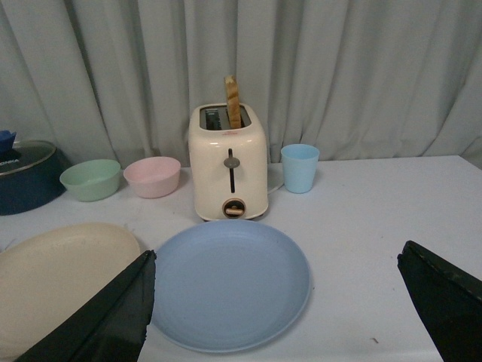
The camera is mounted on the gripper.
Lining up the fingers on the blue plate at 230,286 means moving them 2.4 cm left and 25.6 cm down.
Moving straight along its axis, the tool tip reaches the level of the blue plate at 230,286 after 21.0 cm.
